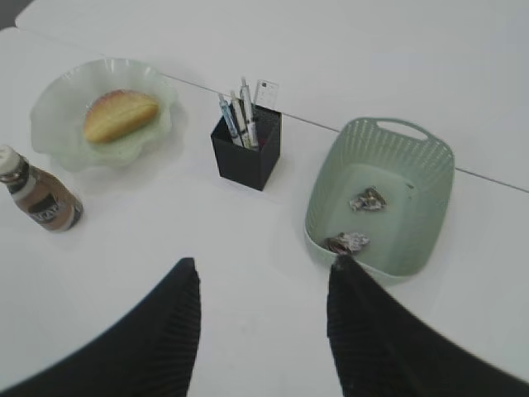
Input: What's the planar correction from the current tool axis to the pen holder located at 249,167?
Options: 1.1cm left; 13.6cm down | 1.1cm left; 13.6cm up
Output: 1.1cm left; 13.6cm down
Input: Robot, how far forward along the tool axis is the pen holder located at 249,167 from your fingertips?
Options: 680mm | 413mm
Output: 413mm
